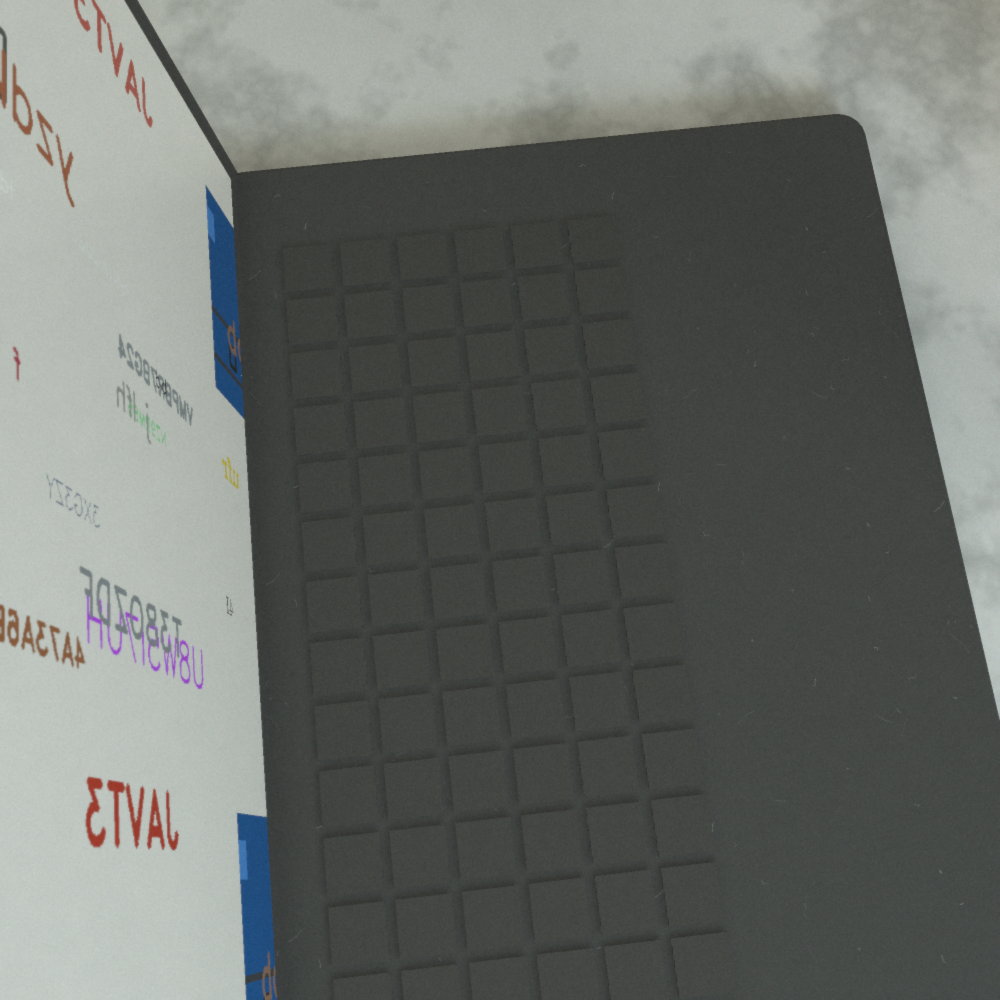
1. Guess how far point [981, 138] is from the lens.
442 millimetres
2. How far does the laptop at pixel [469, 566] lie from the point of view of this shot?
383 millimetres
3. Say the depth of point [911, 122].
444 millimetres
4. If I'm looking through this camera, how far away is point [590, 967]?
349 millimetres
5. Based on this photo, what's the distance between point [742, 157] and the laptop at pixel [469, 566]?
171 millimetres
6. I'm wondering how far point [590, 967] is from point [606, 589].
108 millimetres
